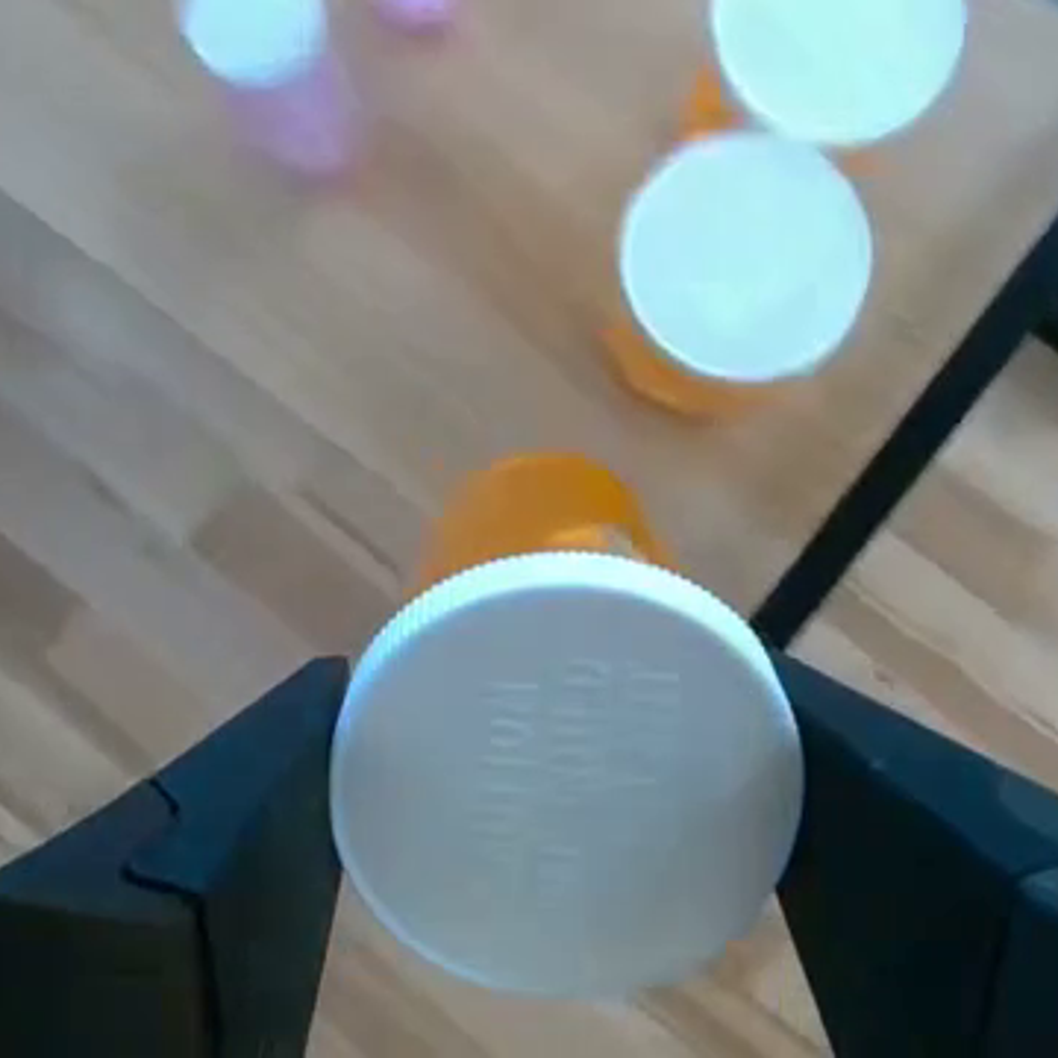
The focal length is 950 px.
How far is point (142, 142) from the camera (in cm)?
24.4
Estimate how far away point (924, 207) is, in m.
0.235
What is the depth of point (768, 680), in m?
0.085
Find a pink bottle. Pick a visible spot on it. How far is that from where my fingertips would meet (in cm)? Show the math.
Where the fingertips would meet: at (557, 692), depth ≈ 10.9 cm
Pink bottle: at (271, 54), depth ≈ 18.0 cm
Ahead = object depth − fingertip depth = 18.0 − 10.9 = 7.1 cm
Right of the fingertips ≈ -4.7 cm
Down from the fingertips ≈ -10.9 cm
Total distance = √(ahead² + right² + down²) = √(7.1² + (-4.7)² + (-10.9)²) = 13.8 cm
